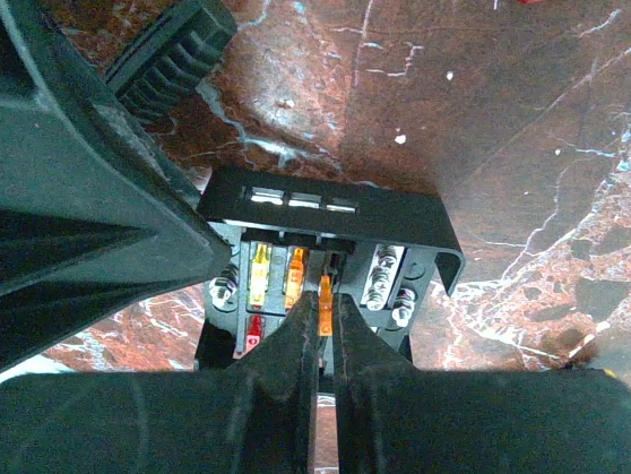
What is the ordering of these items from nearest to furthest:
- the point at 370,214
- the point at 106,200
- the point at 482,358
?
the point at 106,200, the point at 370,214, the point at 482,358

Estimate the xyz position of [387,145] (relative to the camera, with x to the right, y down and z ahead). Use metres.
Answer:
(0.025, -0.031, 0.151)

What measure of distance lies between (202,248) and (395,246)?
2.31 inches

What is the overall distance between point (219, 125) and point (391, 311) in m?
0.089

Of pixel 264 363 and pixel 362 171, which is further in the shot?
pixel 362 171

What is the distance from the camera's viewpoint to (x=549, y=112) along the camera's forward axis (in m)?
0.141

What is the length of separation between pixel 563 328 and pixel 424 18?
15.6 centimetres

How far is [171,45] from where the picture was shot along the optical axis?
116 mm

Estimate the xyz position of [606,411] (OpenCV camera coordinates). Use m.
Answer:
(0.021, 0.013, 0.031)

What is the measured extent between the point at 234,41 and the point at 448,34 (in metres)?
0.063

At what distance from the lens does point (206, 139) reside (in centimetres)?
15.2

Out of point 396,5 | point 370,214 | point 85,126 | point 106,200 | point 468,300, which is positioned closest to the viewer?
point 85,126

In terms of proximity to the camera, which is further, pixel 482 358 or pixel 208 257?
pixel 482 358

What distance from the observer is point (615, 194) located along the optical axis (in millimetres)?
159

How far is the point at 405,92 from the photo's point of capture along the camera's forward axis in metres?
0.139

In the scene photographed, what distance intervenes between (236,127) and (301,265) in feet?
0.166

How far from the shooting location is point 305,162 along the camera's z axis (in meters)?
0.156

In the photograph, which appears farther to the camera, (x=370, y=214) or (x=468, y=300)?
(x=468, y=300)

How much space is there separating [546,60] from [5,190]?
5.62 inches

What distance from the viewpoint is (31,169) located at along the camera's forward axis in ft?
0.263

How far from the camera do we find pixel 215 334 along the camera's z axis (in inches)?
7.22

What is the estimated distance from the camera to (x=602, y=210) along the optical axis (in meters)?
0.163

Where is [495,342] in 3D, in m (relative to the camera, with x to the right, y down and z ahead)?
(0.087, 0.051, 0.210)
